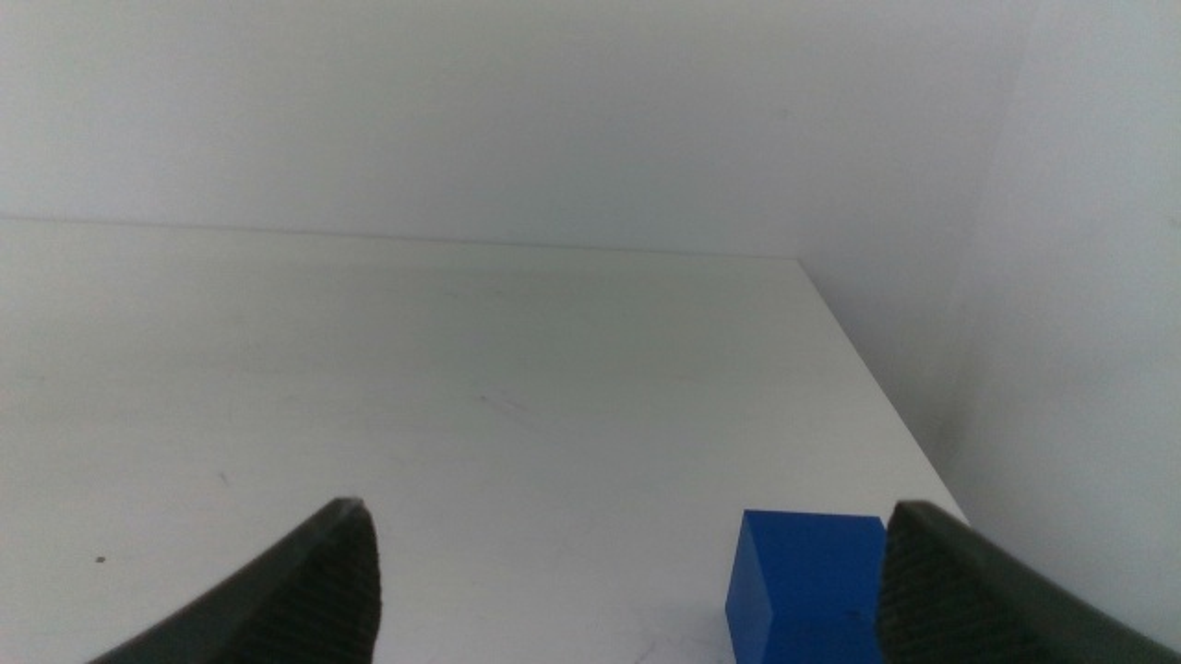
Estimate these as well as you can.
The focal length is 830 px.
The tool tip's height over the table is 166 millimeters.
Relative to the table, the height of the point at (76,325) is 0 millimeters.
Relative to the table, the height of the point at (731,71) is 139 millimeters.
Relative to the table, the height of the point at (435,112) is 95 millimeters.
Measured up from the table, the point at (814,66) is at 146 millimeters.
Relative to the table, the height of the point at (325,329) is 0 millimeters.
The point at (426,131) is 81 millimeters above the table.
